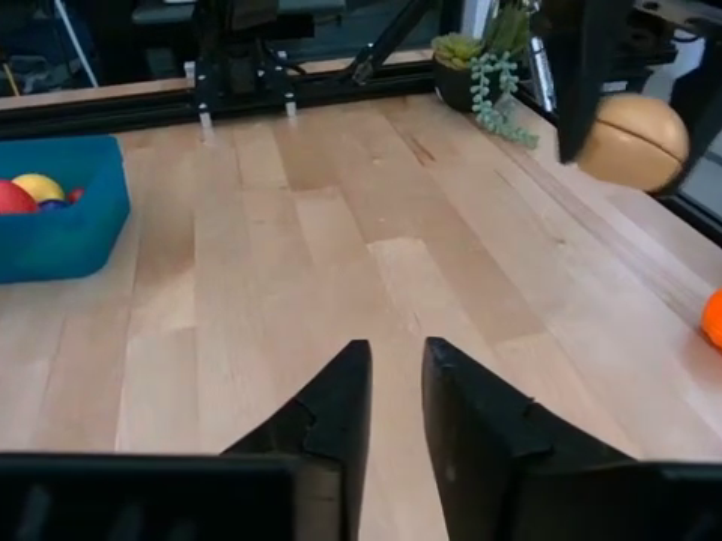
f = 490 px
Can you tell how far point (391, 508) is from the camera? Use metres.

0.241

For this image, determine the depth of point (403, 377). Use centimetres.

30.4

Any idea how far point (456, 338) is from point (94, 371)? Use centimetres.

23.8

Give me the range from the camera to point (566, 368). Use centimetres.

30.8

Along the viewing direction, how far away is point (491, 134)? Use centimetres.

56.5

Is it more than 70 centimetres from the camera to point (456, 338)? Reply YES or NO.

NO

